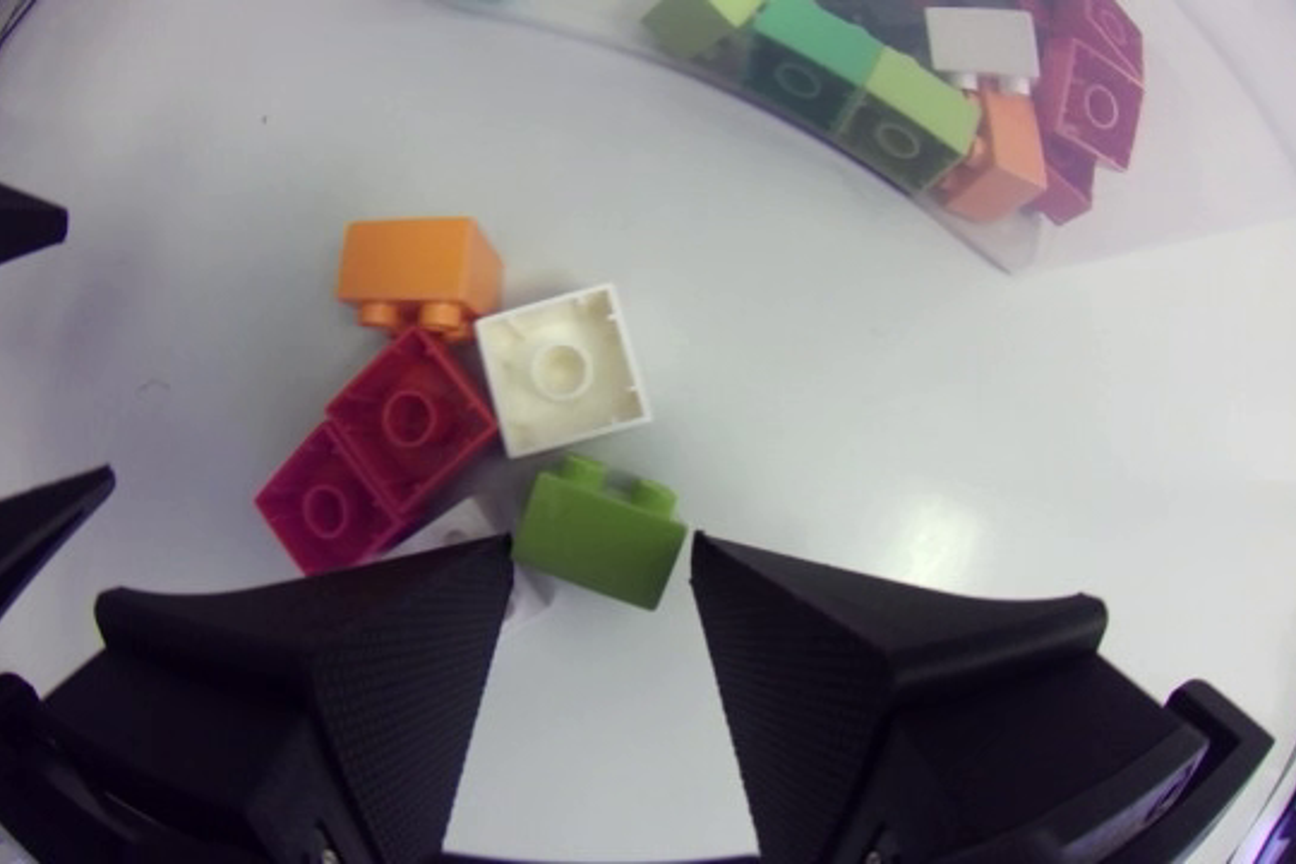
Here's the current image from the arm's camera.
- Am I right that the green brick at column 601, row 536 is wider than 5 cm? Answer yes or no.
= no
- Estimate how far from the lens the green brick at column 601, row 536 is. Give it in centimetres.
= 12.0
